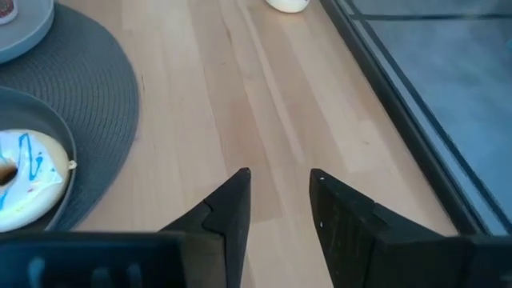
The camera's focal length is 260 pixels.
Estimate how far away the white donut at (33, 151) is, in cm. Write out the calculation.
Real size ≈ 7.0 cm
Edges: (38, 132), (38, 218)
Size in the image = 218 - 132 = 86 px
Distance from the camera = focal length * real size / size in the image = 260 * 7.0 / 86 = 21.2 cm
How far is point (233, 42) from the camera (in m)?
0.371
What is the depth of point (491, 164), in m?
1.616
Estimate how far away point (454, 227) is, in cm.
28.9
